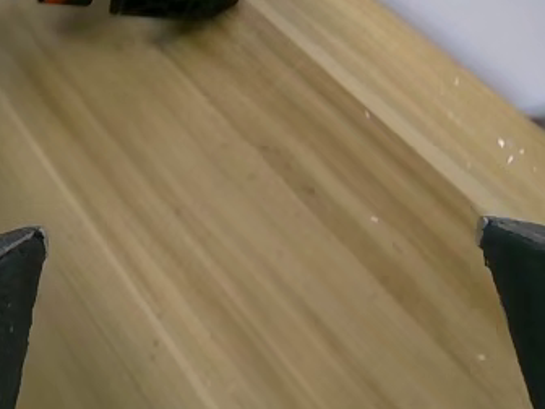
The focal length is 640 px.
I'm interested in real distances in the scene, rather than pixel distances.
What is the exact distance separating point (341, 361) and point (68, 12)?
0.240m

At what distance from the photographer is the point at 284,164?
0.958 ft

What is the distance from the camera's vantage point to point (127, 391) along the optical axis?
237 millimetres

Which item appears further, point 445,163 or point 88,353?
point 445,163

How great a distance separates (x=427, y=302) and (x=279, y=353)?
0.062 m

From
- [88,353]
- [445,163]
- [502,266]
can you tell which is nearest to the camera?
[502,266]

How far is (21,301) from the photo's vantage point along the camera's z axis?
3.49 inches

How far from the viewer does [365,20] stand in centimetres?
34.4

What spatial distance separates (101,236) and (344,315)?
107mm

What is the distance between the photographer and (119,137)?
299 millimetres

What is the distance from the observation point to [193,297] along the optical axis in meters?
0.257

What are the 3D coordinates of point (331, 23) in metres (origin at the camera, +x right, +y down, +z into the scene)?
(0.032, -0.097, 0.342)

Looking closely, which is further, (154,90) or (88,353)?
(154,90)

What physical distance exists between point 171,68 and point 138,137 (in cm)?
4.6

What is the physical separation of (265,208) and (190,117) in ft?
0.208

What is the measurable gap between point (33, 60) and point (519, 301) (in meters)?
0.296

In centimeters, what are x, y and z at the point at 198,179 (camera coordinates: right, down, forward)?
(-3.4, -1.1, 28.7)

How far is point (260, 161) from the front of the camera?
0.959 feet

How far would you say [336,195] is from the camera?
28.3 cm

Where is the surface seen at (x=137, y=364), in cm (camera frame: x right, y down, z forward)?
(-5.2, 6.1, 24.2)

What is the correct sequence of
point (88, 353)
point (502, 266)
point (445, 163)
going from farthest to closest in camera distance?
1. point (445, 163)
2. point (88, 353)
3. point (502, 266)

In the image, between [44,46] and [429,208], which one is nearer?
[429,208]

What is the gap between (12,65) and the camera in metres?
0.324
